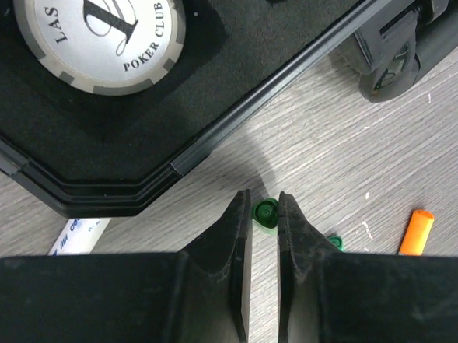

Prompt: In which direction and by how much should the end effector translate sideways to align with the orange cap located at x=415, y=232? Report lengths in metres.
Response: That's 0.095 meters right.

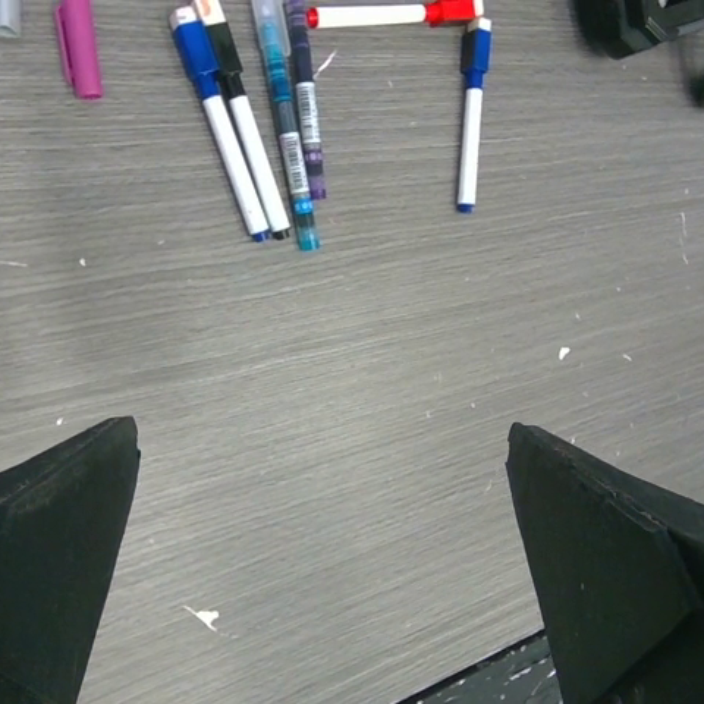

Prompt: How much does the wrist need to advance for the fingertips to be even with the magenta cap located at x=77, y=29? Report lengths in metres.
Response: Around 0.196 meters forward.

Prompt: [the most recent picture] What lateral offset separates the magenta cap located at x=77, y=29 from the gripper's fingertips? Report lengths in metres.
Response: Roughly 0.106 meters left.

